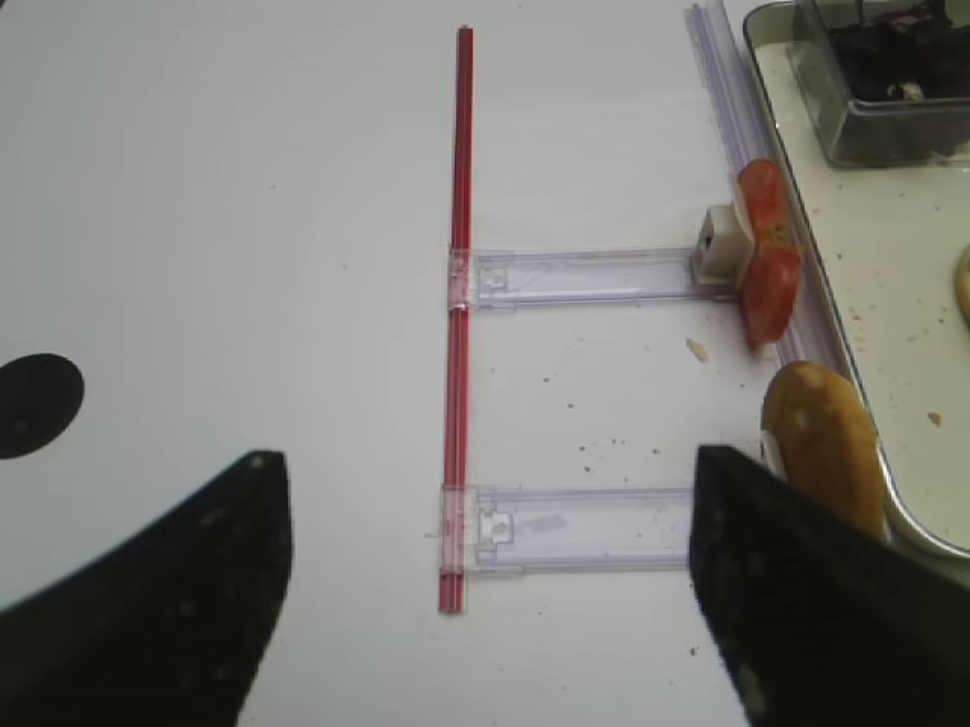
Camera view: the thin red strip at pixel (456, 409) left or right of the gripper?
left

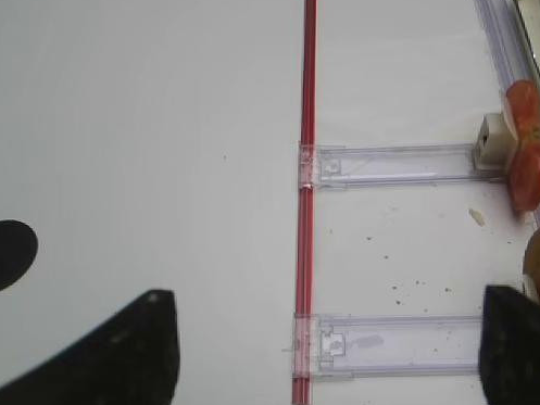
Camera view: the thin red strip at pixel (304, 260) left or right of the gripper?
left

